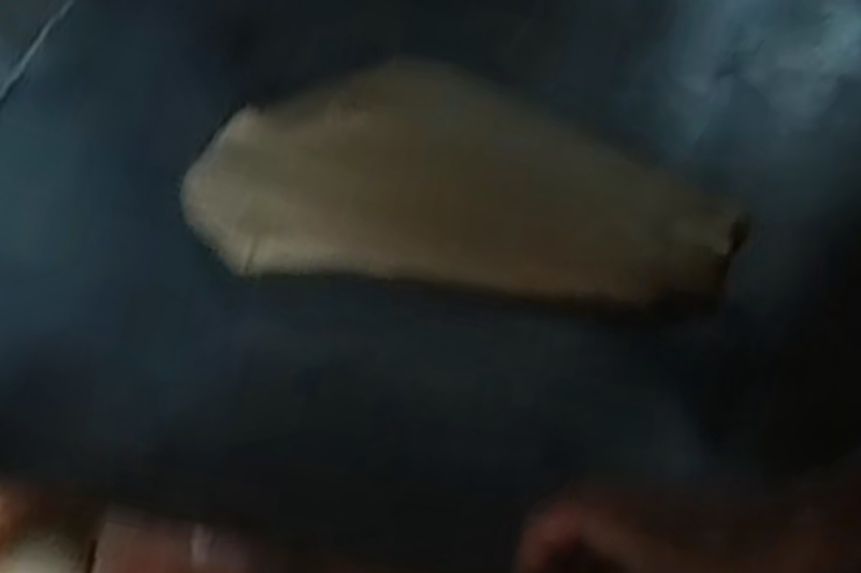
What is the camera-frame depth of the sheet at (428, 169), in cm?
69.9
